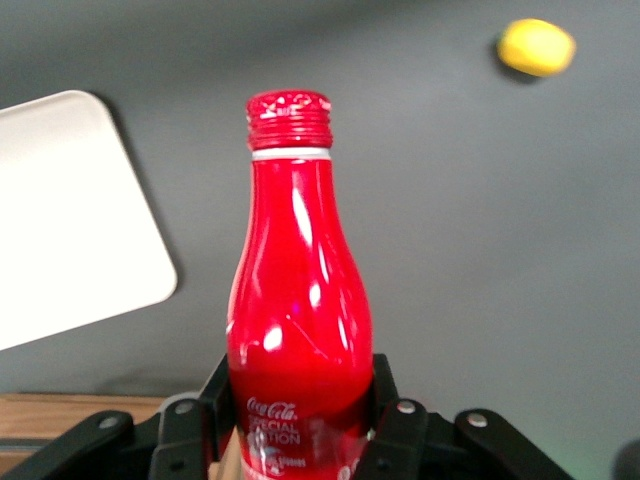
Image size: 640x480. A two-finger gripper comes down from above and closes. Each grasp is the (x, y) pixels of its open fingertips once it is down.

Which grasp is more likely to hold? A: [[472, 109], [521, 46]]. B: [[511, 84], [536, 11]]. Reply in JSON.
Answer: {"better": "B", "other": "finger_hits_object"}

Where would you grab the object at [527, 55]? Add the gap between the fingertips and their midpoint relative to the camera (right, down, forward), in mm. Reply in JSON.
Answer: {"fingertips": [[513, 80], [542, 18]], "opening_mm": 72, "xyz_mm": [238, -224, 448]}

